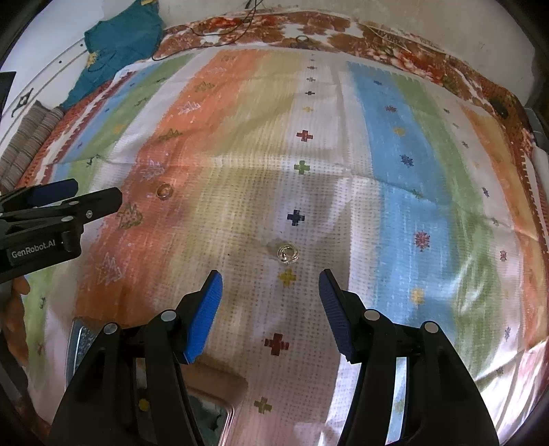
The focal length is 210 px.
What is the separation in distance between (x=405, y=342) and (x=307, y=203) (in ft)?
0.514

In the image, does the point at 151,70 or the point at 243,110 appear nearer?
the point at 243,110

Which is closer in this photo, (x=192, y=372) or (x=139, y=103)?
(x=192, y=372)

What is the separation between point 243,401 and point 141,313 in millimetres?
125

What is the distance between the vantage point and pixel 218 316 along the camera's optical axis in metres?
0.165

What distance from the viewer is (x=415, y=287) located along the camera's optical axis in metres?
0.165

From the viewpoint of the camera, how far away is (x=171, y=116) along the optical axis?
27.7cm

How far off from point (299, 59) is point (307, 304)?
474mm

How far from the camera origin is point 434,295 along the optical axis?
0.160 metres

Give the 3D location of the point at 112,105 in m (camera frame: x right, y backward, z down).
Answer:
(-0.389, -0.333, -0.288)

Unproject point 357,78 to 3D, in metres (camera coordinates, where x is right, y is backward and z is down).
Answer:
(0.168, -0.325, -0.293)

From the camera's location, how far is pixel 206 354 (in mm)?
150

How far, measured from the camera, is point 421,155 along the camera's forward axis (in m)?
0.236

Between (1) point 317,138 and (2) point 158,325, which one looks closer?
(2) point 158,325

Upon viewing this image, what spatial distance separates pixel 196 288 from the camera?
0.175 m

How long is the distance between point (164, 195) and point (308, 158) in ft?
0.554

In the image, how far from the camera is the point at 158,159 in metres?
0.240

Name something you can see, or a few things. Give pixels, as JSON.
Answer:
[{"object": "metal jewelry tray", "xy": [77, 347]}, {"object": "silver ring", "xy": [288, 254]}]
